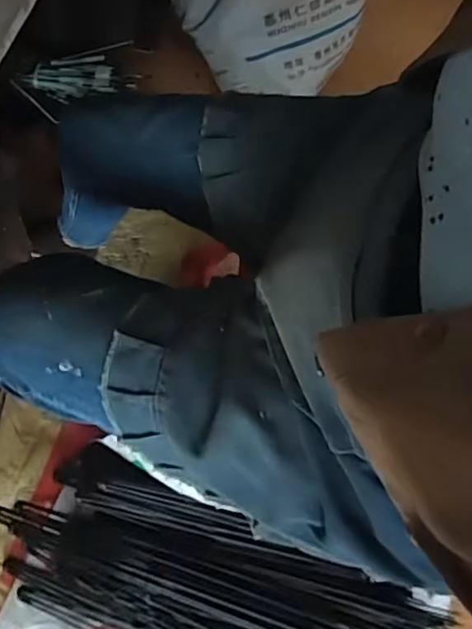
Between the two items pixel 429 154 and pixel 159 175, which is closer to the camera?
pixel 429 154

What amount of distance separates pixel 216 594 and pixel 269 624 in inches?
3.18

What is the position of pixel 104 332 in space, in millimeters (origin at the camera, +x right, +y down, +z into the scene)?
(-111, 12, 462)

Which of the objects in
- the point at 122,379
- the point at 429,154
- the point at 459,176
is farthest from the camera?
the point at 122,379

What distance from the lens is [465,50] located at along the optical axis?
26.7 centimetres

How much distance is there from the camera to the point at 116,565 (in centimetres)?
92.8

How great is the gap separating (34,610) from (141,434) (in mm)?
638

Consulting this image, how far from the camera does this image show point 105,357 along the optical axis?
46.2cm

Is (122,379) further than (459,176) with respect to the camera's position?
Yes

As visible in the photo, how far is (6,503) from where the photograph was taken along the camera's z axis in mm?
971

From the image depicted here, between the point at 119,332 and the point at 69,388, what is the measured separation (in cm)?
7.0

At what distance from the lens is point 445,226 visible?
285 mm

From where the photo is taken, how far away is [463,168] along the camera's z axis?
26.7cm

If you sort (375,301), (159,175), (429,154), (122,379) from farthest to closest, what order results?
(159,175) > (122,379) > (375,301) > (429,154)

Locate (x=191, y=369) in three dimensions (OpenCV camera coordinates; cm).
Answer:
(-3.9, 3.9, 45.9)

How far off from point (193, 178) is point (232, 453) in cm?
26.7

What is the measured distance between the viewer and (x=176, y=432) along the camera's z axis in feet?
1.45

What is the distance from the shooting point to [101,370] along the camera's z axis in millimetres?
463

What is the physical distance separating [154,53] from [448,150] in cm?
106.0

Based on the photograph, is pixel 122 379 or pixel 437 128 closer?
pixel 437 128

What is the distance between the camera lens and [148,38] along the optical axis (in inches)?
46.03

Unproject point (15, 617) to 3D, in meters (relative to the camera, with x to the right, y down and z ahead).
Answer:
(-0.354, 0.461, 0.939)

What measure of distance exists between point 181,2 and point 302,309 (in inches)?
41.10
